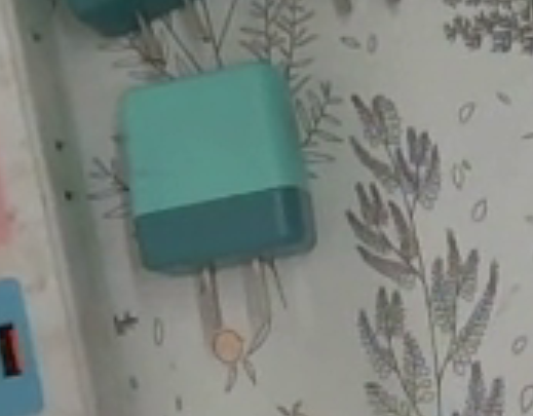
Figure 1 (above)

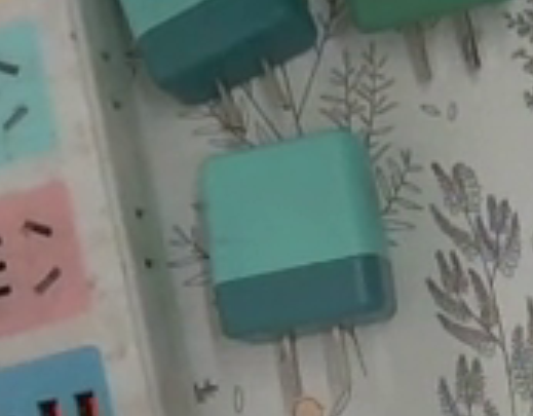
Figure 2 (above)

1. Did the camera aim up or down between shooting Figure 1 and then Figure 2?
up
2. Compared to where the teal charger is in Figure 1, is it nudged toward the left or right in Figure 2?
right
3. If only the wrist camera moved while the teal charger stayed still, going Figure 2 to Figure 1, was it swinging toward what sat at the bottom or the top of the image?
the bottom
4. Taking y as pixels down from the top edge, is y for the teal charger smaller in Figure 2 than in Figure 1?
no
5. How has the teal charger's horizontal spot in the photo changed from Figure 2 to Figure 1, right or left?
left
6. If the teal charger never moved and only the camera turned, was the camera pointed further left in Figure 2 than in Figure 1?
yes
